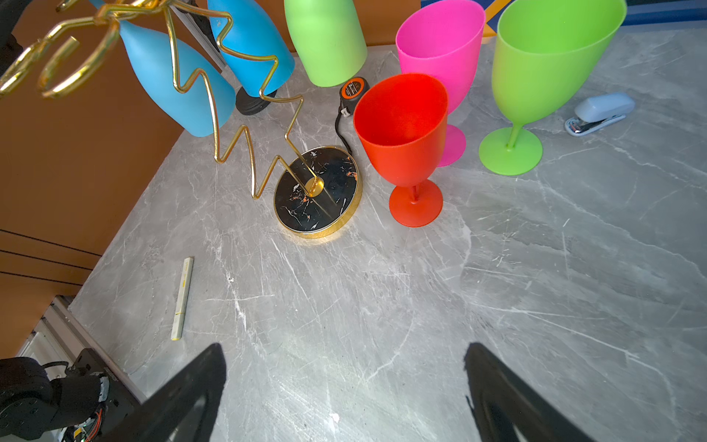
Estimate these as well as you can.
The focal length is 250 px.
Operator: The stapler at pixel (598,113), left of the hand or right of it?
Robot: right
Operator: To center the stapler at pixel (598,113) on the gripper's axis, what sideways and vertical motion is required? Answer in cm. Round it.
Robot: right: 29, up: 6
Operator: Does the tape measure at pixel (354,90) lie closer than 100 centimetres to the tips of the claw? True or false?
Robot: true
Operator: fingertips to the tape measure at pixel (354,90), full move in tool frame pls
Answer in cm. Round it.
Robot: right: 1, up: 8, forward: 43
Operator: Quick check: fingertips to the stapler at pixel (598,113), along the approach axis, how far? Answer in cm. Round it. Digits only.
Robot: 25
